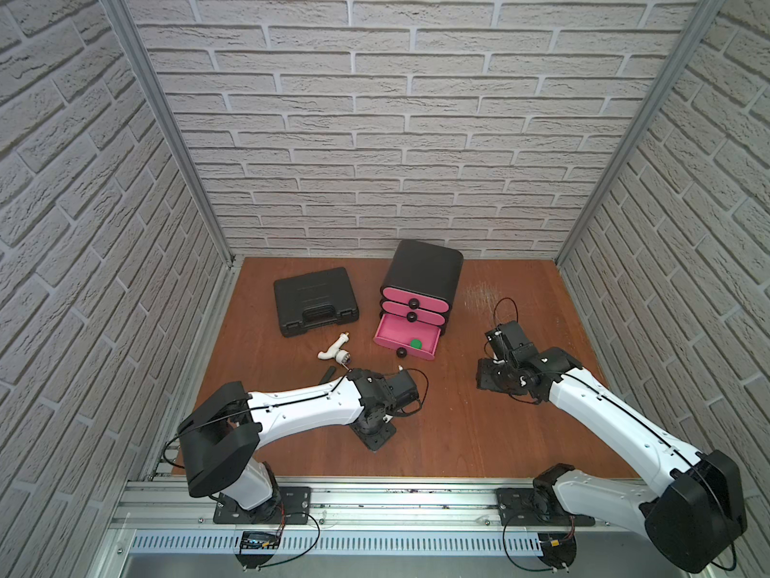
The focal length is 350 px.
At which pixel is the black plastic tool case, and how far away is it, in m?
(320, 298), 1.049 m
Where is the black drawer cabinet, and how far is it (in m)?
(431, 270), 0.993 m
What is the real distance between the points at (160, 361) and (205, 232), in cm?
43.9
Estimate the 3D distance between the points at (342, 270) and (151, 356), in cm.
56.5
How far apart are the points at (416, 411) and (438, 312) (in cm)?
31.4
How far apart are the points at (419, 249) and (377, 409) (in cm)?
55.6
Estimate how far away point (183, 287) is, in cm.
99.2
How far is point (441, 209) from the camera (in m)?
1.12
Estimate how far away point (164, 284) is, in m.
0.90
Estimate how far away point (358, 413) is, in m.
0.56
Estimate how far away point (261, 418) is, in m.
0.45
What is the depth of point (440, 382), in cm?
94.0
